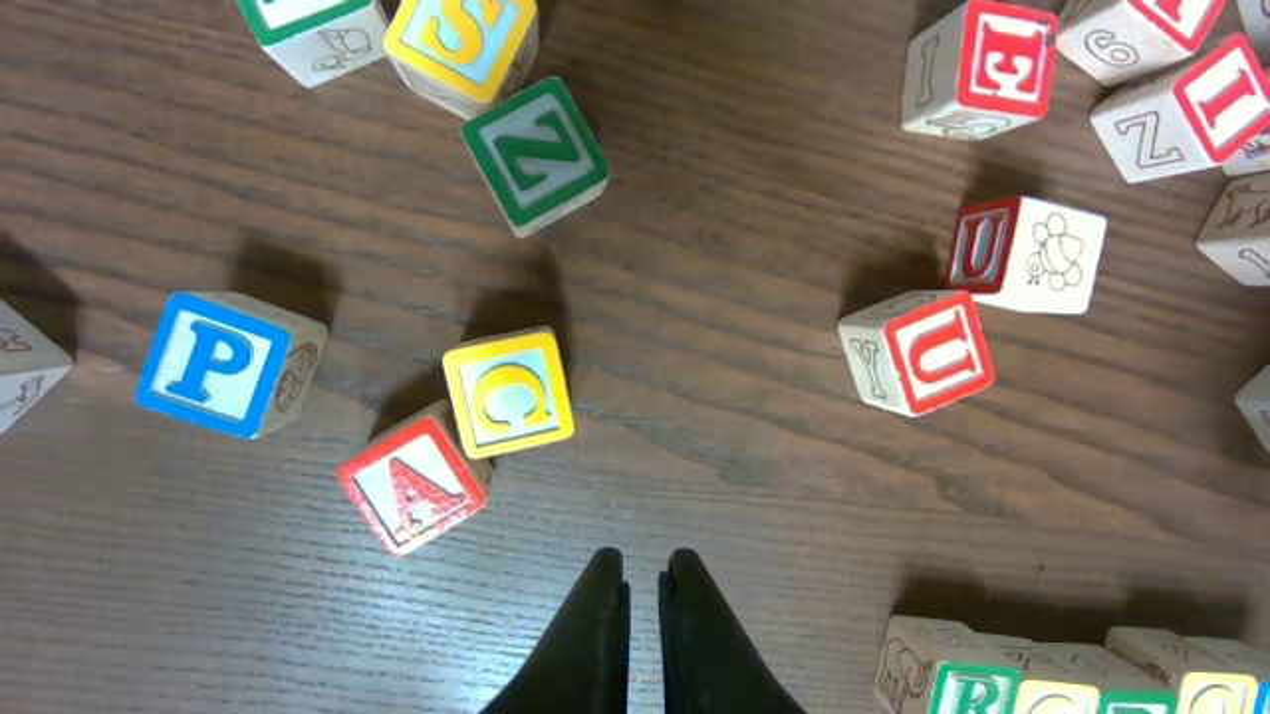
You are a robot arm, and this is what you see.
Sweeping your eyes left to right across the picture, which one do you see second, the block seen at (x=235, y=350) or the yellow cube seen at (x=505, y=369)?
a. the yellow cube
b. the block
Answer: a. the yellow cube
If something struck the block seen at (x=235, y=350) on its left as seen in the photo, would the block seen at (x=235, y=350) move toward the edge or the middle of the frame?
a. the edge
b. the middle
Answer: b. the middle
